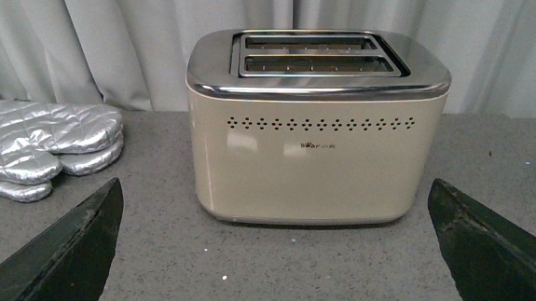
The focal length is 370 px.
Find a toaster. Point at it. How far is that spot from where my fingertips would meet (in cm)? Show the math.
Where the fingertips would meet: at (267, 188), depth ≈ 10.0 cm
Toaster: at (317, 129), depth ≈ 33.4 cm
Forward = object depth - fingertip depth = 33.4 - 10.0 = 23.4 cm
Right of the fingertips ≈ 6.3 cm
Down from the fingertips ≈ 0.0 cm
Straight-line distance = √(forward² + right² + down²) = √(23.4² + 6.3² + 0.0²) = 24.2 cm
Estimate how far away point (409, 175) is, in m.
0.370
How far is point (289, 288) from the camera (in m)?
0.351
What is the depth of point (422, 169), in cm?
37.5
